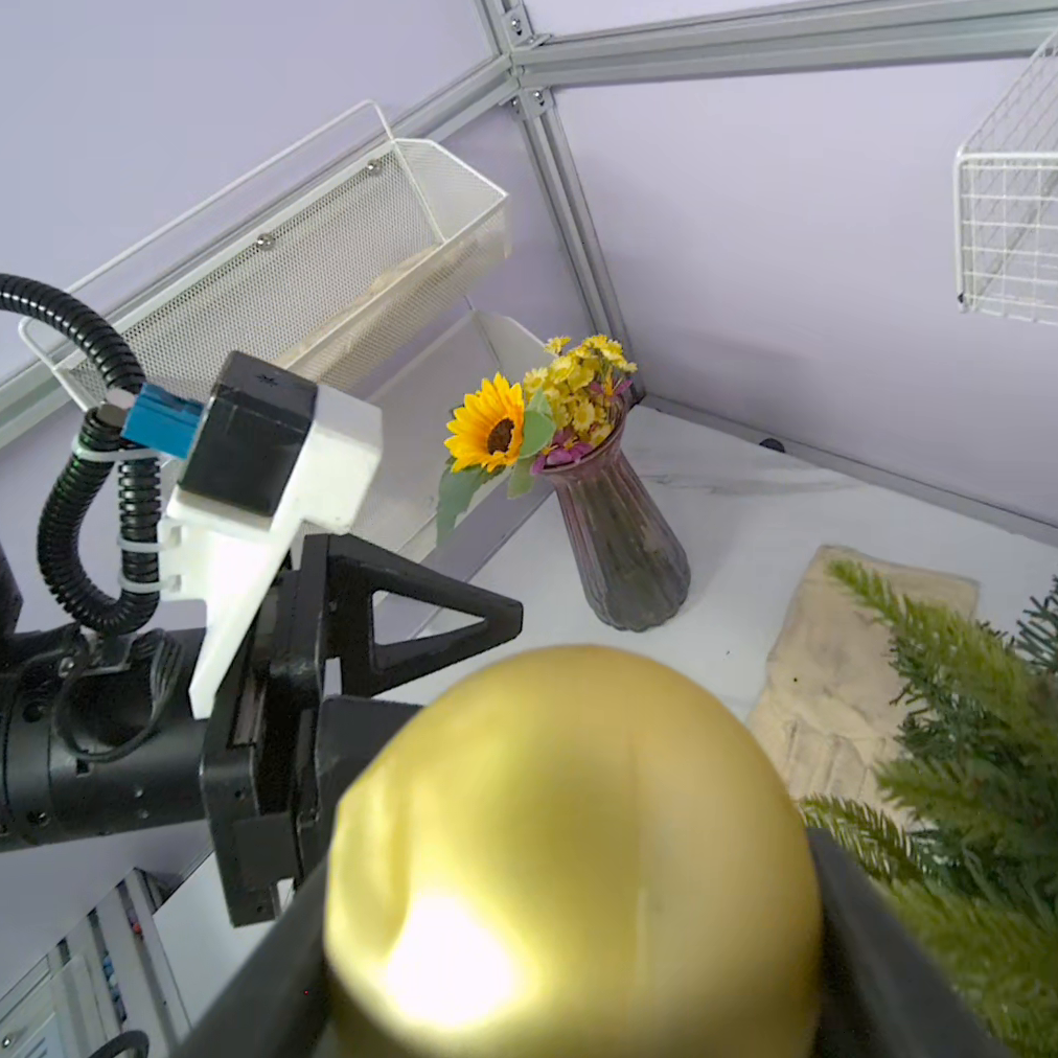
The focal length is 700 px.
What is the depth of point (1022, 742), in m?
0.179
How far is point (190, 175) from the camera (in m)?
0.546
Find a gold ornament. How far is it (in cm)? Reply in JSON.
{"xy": [571, 910], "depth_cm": 6.9}
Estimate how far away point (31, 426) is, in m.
0.512
